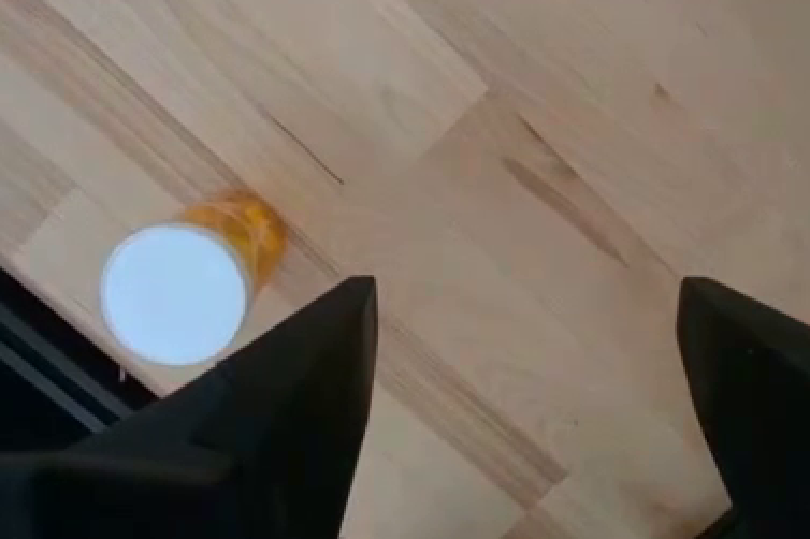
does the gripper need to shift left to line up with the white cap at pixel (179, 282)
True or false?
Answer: true
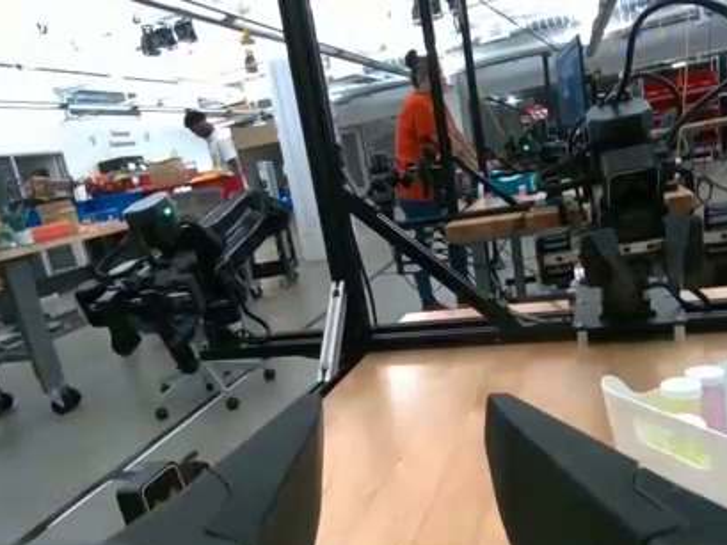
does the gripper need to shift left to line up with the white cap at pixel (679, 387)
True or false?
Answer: false
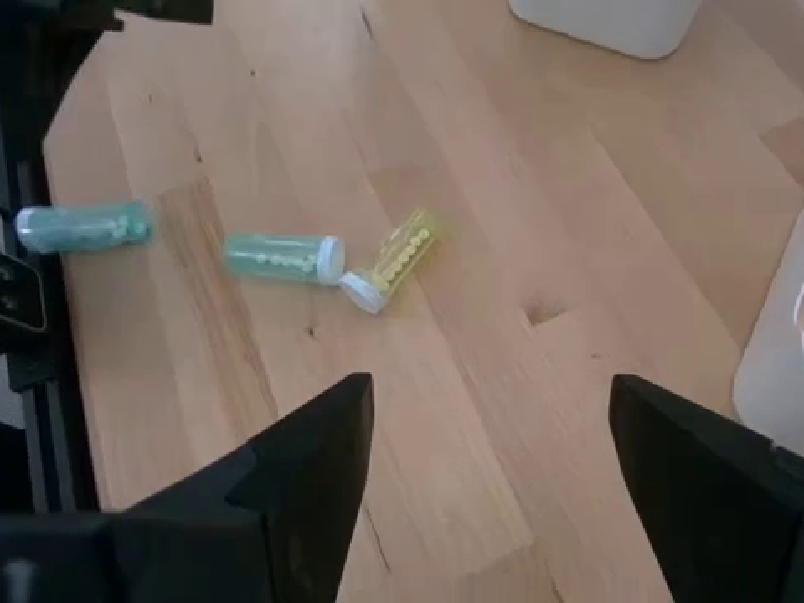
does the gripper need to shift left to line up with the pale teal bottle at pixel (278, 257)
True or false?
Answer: true
